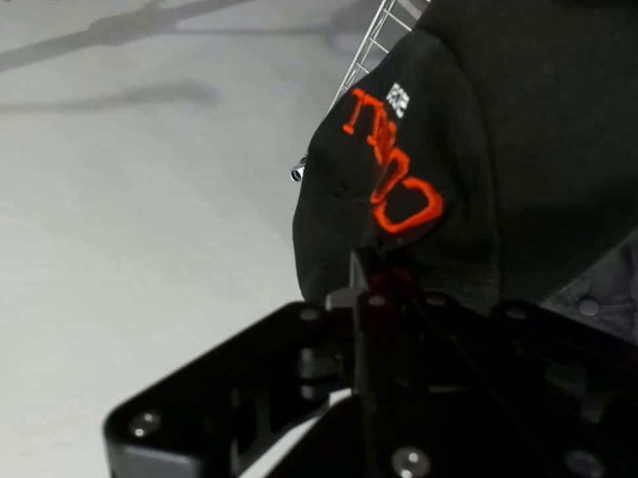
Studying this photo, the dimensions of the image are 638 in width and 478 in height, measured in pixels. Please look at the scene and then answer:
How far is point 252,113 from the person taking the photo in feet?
2.795

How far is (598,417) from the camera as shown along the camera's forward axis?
4.27 inches

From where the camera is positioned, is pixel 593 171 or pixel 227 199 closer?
pixel 593 171

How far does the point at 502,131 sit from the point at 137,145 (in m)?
0.655

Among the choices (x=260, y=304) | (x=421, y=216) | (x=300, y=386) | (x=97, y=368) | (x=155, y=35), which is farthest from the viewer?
(x=155, y=35)

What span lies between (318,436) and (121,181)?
0.651 meters

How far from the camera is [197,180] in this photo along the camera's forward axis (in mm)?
726

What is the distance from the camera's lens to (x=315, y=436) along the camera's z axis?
0.282 ft

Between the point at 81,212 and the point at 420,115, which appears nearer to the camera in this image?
the point at 420,115

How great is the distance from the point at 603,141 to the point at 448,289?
0.195 feet

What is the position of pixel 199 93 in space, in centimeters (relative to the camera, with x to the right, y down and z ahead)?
(-20.3, -24.7, 81.6)

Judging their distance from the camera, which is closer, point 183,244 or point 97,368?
point 97,368

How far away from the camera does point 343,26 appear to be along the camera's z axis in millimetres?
1141

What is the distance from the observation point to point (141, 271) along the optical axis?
61.7 centimetres

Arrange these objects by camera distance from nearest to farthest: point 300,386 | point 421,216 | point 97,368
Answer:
point 300,386 → point 421,216 → point 97,368

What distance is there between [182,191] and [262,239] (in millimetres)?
138

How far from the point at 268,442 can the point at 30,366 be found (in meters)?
0.505

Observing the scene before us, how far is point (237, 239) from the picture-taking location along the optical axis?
0.712m

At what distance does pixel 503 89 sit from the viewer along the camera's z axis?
144mm

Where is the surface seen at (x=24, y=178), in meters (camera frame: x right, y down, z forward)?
(-0.373, -0.076, 0.598)

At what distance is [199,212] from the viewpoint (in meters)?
0.703

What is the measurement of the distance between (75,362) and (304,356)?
50.6 centimetres

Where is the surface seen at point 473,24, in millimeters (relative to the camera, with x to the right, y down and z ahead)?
(45, -63, 146)
